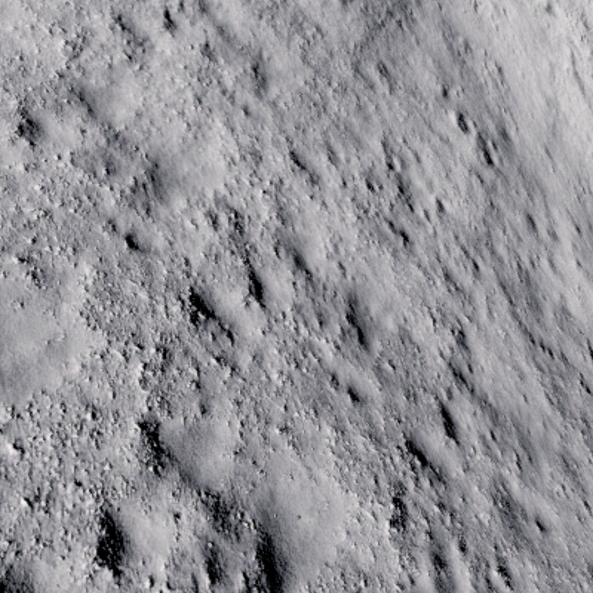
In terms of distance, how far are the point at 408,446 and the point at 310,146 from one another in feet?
20.3

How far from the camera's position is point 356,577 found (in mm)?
6110

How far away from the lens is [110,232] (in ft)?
21.9

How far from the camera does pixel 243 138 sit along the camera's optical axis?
907 centimetres

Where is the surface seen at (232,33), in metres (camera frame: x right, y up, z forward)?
(-1.42, 5.59, 10.34)

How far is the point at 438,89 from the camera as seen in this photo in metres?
13.9

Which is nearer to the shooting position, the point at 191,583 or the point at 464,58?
the point at 191,583

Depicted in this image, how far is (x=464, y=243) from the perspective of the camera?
37.4 feet

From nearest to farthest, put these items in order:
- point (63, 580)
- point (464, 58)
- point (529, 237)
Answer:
point (63, 580)
point (529, 237)
point (464, 58)

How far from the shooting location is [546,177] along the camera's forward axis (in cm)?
1522

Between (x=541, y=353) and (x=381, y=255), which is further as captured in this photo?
(x=541, y=353)

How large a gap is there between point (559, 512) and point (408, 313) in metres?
4.43

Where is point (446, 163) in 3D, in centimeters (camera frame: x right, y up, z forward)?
(374, 330, 1251)

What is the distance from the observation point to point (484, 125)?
14.4 m

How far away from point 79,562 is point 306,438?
128 inches

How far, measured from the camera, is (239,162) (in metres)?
8.73

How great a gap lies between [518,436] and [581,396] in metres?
2.77

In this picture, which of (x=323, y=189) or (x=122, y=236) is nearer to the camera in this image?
(x=122, y=236)

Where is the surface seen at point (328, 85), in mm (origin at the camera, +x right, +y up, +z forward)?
(682, 4847, 11325)

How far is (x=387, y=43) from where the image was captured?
13.5 meters

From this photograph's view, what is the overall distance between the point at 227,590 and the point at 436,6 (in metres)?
17.2

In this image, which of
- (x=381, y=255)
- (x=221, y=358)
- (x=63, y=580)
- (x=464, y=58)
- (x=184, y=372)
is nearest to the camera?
(x=63, y=580)

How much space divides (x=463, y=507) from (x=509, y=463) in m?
1.62
